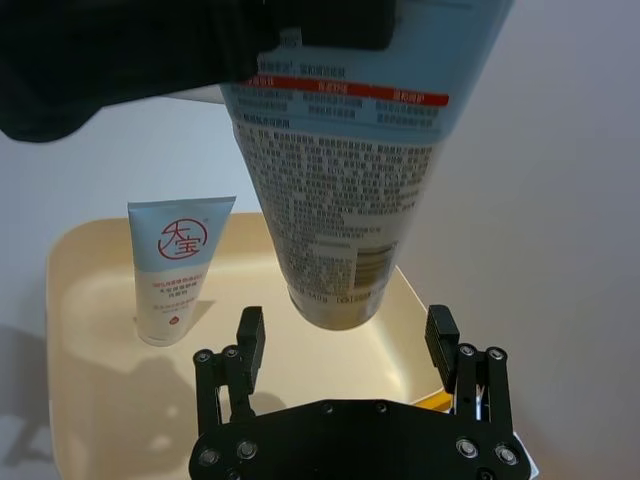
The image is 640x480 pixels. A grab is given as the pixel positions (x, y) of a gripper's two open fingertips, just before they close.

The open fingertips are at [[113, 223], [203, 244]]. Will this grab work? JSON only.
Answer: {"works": false, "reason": "slips"}

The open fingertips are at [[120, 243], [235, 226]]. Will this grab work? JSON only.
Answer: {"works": true}

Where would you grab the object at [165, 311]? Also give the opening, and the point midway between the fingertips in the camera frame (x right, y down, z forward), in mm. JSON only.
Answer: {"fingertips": [[116, 233], [238, 233]], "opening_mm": 88, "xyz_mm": [-107, -5, 299]}

